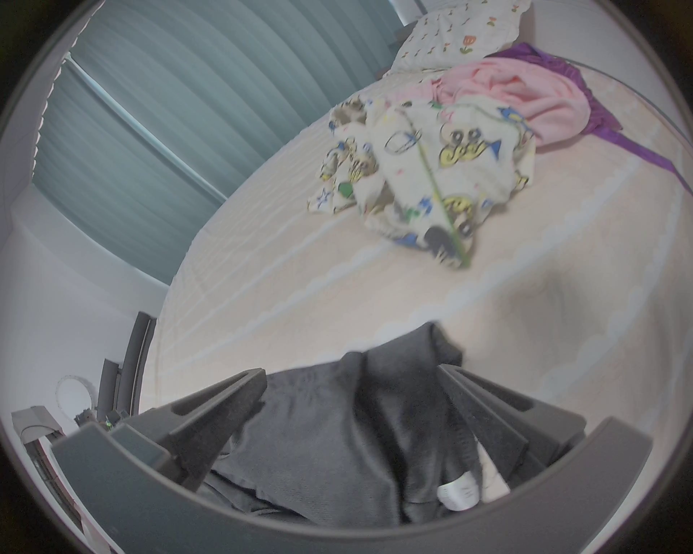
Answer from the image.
> Find the depth of the surface at (462,271).
[a] 3 cm [b] 12 cm [c] 8 cm [d] 5 cm
b
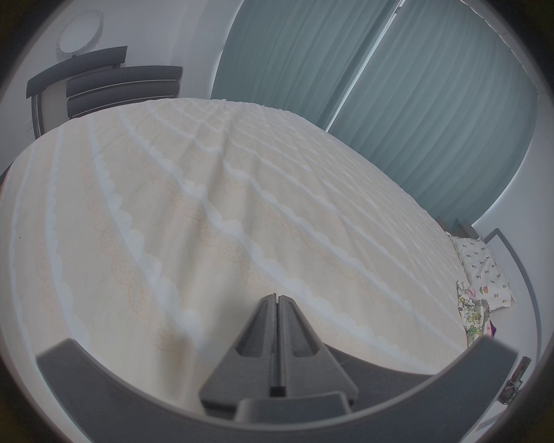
> Find the depth of the surface at (255,100).
[a] 133 cm [b] 16 cm [c] 33 cm [d] 66 cm
a
